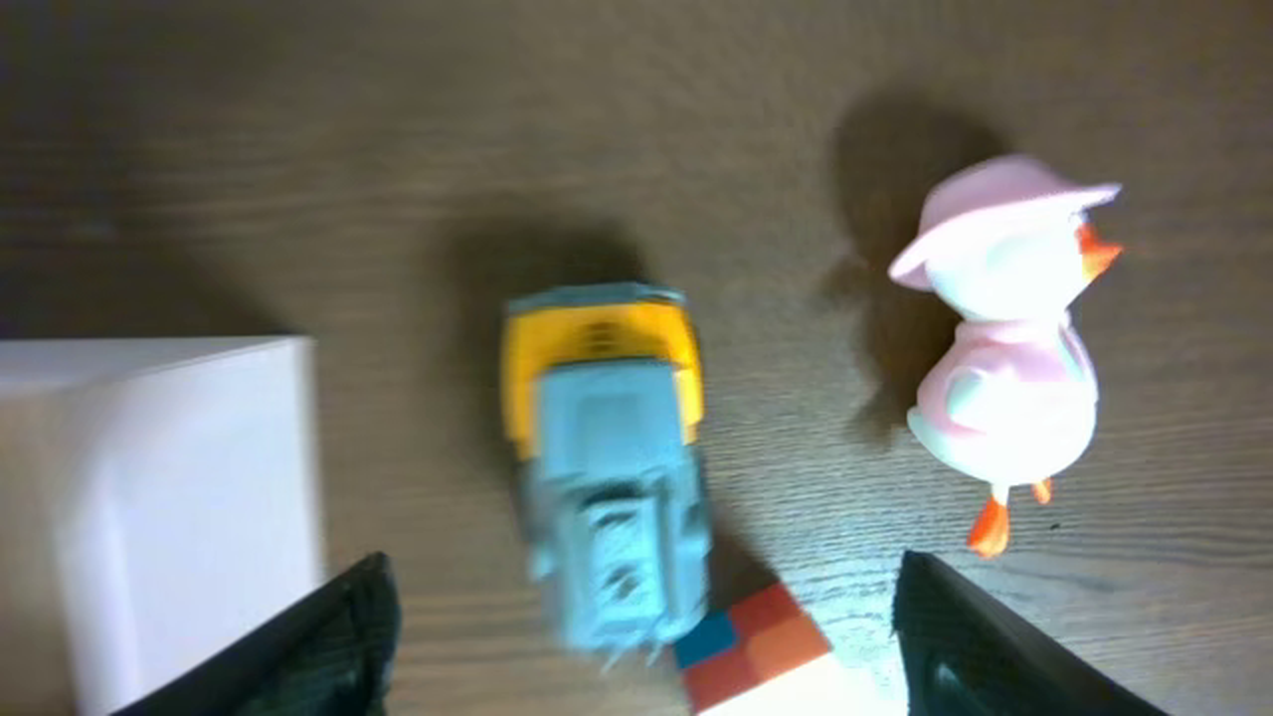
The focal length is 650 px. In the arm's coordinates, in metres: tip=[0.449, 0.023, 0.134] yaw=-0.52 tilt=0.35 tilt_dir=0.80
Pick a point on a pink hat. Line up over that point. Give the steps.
Pink hat: at (1005, 191)
Where the gripper would land: (606, 468)
Offset right in the picture ≈ 0.119 m
Offset up in the picture ≈ 0.075 m
Picture right, in the arm's axes = (cos(yaw), sin(yaw)) = (cos(-0.52), sin(-0.52)) = (0.868, -0.497)
Picture up, in the arm's axes = (-sin(yaw), cos(yaw)) = (0.497, 0.868)
Move = offset right × picture right + offset up × picture up = 0.119 × (0.868, -0.497) + 0.075 × (0.497, 0.868) = (0.141, 0.006) m
New position = tip + move = (0.449, 0.023) + (0.141, 0.006) = (0.590, 0.029) m
Distance to move = √(0.141² + 0.006²) = 0.141 m
Lined up already (within 0.02 m)? 0.141 ≥ 0.02, so no
